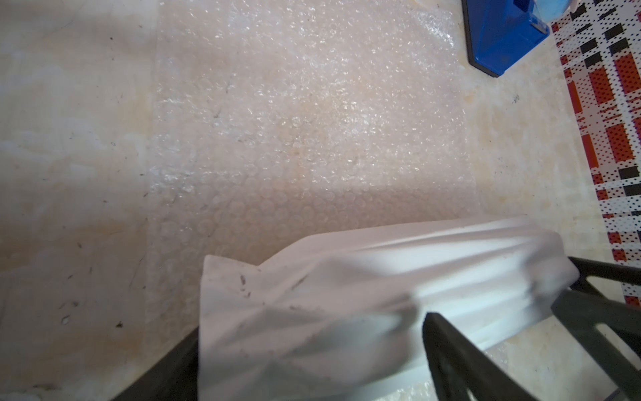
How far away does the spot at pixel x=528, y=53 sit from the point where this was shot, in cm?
39.5 centimeters

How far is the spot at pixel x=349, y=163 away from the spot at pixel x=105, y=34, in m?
0.178 meters

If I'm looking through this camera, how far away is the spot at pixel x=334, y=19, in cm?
21.3 centimeters

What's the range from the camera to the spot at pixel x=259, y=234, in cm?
15.2 centimeters

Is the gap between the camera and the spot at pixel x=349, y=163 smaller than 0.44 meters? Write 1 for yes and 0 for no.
1

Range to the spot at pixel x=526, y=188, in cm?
30.8 centimeters

